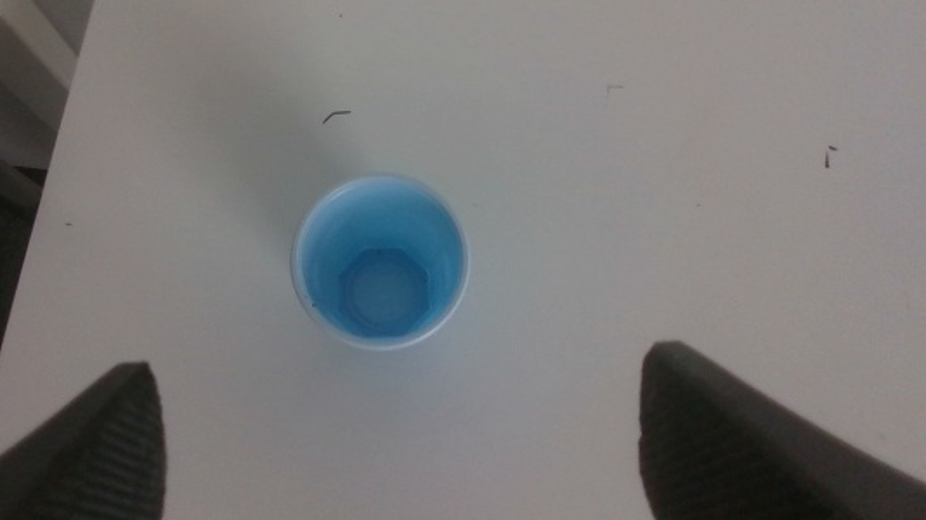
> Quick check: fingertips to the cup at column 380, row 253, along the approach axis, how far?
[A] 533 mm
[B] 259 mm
[B]
